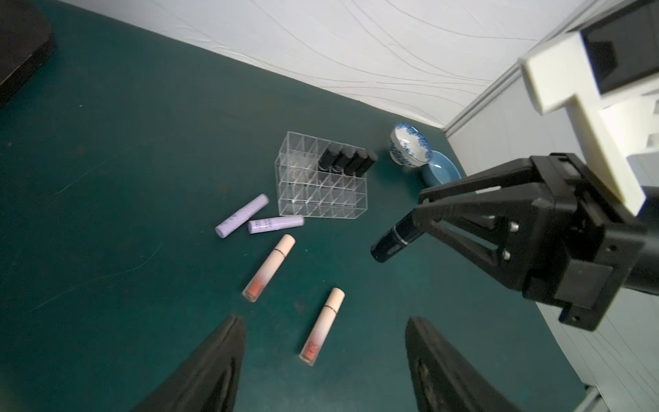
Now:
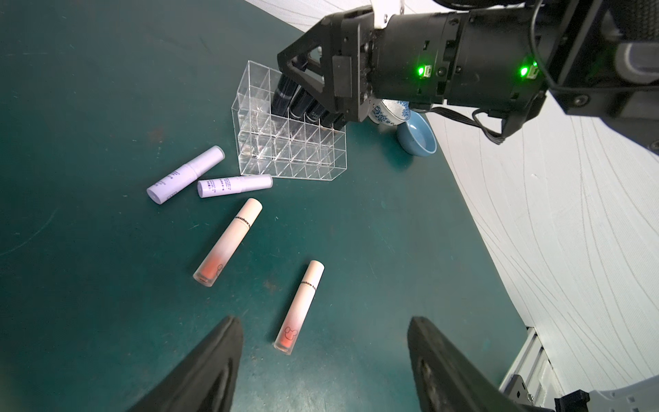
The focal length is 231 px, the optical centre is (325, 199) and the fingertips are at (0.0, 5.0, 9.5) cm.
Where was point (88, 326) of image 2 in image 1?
[175, 322]
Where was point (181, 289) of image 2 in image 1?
[234, 302]
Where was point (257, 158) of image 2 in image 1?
[292, 201]
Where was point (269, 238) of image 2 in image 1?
[300, 266]
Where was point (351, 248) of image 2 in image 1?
[372, 279]
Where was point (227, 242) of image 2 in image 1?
[267, 268]
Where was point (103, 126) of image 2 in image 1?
[191, 184]
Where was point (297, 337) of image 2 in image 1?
[319, 352]
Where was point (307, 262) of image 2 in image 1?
[330, 289]
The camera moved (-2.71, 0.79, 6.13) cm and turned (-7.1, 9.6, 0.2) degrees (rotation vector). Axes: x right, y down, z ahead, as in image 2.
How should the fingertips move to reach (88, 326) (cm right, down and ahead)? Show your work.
Match in image 1: (175, 322)
Lens distortion: small
Corrected for the turn = (175, 322) rotated by (7.1, -9.6, -0.2) degrees = (125, 301)
Shift in x = 125 - 88 = 37 px
Pixels from centre = 125 - 325 = -200 px
Depth = (focal length * move right - pixels from centre * move ahead) / shift = (231 * (-2.71) - (-200) * 6.13) / 37 = (-626.01 - (-1226)) / 37 = 599.99 / 37 = 16.2 cm
Right of the camera ~ -16.7 cm
Down from the camera ~ 8.3 cm
Offset = (right, down, depth) - fingertips = (-16.7, 8.3, 16.2) - (0.0, 5.0, 9.5) = (-16.7, 3.3, 6.7) cm
Between the fingers? no
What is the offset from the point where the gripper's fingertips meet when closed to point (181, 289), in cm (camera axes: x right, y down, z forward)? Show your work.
Match in image 1: (234, 302)
Lens distortion: small, but non-square pixels can throw off triangulation
Depth by eye ~ 19.9 cm
Right of the camera ~ -12.4 cm
Down from the camera ~ 7.3 cm
Offset = (right, down, depth) - fingertips = (-12.4, 7.3, 19.9) - (0.0, 5.0, 9.5) = (-12.4, 2.3, 10.4) cm
Between the fingers? no
